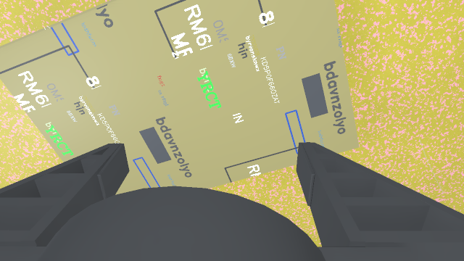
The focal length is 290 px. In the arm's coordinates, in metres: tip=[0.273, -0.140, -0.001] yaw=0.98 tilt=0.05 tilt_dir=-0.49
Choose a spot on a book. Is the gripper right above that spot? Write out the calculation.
Book: pixel (188, 86)
Where the gripper would land: (219, 100)
Error right in the picture: about -0.016 m
Error up in the picture: about 0.007 m
Picture right, in the arm's axes = (cos(yaw), sin(yaw)) = (cos(0.98), sin(0.98)) = (0.557, 0.830)
Picture up, in the arm's axes = (-sin(yaw), cos(yaw)) = (-0.830, 0.557)
Move = error right * picture right + error up * picture up = -0.016 * (0.557, 0.830) + 0.007 * (-0.830, 0.557) = (-0.015, -0.009) m
Target = tip + move = (0.273, -0.140) + (-0.015, -0.009) = (0.258, -0.149) m
Distance to move = sqrt((-0.015)^2 + (-0.009)^2) = 0.017 m
Lined up (within 0.02 m)? 0.017 < 0.02, so yes
